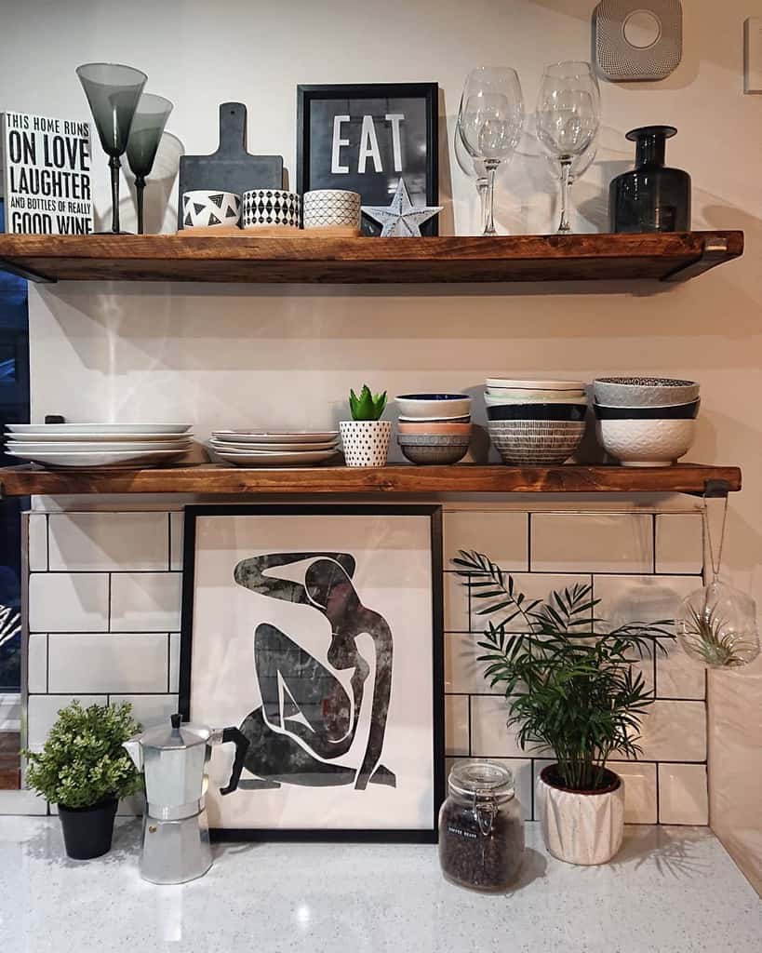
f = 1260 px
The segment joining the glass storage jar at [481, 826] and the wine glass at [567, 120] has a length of 99 cm.
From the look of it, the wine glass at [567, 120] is 176 cm from the camera.
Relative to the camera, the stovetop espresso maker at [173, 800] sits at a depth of 176 cm.
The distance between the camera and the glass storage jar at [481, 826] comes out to 172 cm.
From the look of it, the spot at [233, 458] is 177 cm from the camera.
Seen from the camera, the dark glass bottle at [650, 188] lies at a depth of 177 cm.
